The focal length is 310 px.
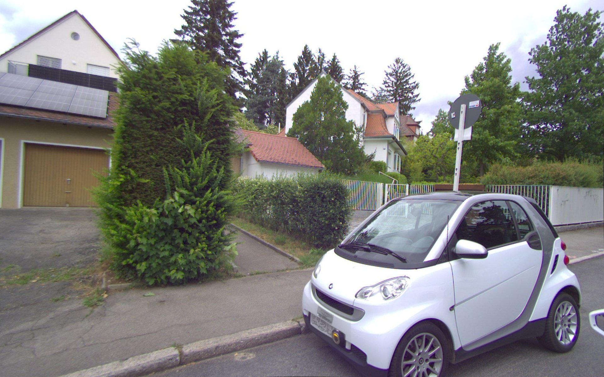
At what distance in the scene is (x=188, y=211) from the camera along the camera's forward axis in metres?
4.44

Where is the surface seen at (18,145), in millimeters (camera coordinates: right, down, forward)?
(-9560, -1439, 10348)

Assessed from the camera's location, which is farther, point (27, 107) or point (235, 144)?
point (27, 107)

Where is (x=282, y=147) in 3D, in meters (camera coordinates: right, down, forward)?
(-1.04, -2.00, 14.99)

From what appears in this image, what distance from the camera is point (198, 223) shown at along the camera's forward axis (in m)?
4.80

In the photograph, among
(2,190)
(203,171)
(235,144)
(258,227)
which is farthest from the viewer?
(2,190)

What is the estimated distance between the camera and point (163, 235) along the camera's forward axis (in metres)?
4.52

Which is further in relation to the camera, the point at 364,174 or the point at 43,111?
the point at 364,174

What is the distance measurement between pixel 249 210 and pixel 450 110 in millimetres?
6610

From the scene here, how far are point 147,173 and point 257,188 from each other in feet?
17.3

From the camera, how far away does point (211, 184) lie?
193 inches

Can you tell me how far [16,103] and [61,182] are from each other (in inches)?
110

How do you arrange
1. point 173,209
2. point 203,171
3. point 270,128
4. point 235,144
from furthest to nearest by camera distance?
point 270,128
point 235,144
point 203,171
point 173,209

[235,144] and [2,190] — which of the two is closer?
[235,144]

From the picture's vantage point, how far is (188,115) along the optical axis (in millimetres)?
4679

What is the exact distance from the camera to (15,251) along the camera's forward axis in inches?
224

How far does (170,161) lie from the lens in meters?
4.56

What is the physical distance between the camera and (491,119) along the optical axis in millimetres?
16241

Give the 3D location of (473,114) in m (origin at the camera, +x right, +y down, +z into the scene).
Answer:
(2.87, -1.24, 5.26)

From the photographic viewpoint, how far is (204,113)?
15.3ft

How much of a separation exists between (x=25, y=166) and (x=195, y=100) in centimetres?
1008

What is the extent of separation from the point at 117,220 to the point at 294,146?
38.9ft

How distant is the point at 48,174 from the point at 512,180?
17.6 metres
